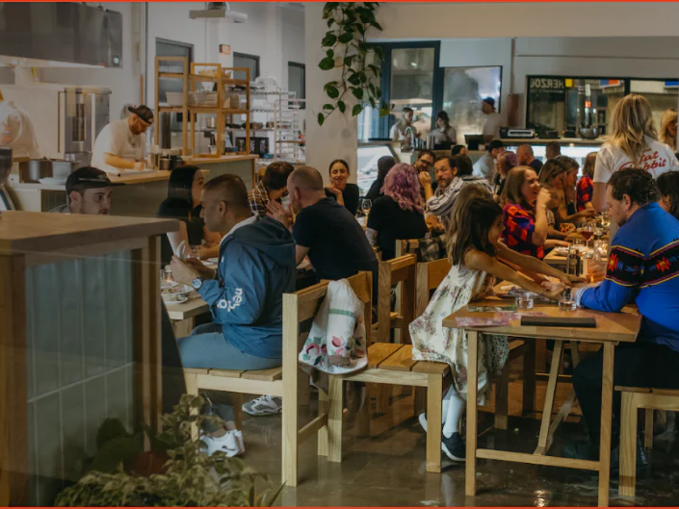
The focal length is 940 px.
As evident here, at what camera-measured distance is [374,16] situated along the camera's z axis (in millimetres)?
7813

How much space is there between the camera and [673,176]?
4320mm

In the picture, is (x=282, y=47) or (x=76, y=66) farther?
(x=282, y=47)

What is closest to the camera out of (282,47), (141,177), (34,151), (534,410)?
(34,151)

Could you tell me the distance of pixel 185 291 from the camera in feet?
10.7

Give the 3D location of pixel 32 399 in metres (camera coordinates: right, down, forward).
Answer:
(-0.59, 0.28, 1.81)

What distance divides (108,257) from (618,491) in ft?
8.28

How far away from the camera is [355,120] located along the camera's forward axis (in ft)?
26.6

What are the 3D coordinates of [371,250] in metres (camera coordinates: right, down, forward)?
(0.16, -0.02, 4.81)

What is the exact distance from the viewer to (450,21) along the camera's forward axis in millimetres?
7775

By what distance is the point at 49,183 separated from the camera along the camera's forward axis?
7.65 feet

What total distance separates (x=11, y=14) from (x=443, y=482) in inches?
97.7

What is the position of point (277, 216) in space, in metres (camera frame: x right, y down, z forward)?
(-0.34, -0.20, 5.11)

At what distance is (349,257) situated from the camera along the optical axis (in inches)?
184

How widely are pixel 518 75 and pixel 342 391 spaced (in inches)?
200

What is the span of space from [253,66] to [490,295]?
8.06 meters

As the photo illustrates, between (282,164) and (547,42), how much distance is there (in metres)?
3.45

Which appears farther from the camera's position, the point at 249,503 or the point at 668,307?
the point at 668,307

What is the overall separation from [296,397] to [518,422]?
143cm

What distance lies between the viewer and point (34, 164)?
7.44ft

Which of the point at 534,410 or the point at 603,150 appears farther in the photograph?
the point at 603,150

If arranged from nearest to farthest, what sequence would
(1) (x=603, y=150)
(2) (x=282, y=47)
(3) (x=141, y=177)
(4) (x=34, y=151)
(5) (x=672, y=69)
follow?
(4) (x=34, y=151) → (3) (x=141, y=177) → (1) (x=603, y=150) → (5) (x=672, y=69) → (2) (x=282, y=47)

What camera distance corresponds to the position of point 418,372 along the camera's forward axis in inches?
149
